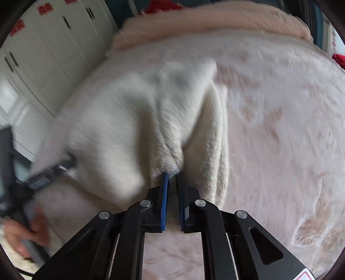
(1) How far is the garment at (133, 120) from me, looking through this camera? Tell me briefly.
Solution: Close to 15.6 cm.
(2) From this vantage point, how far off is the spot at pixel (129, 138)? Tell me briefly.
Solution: Depth: 14.8 cm.
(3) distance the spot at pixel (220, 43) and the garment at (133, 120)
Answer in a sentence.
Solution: I get 51.4 cm.
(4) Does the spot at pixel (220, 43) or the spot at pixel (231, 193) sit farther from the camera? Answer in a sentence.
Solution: The spot at pixel (220, 43) is further.
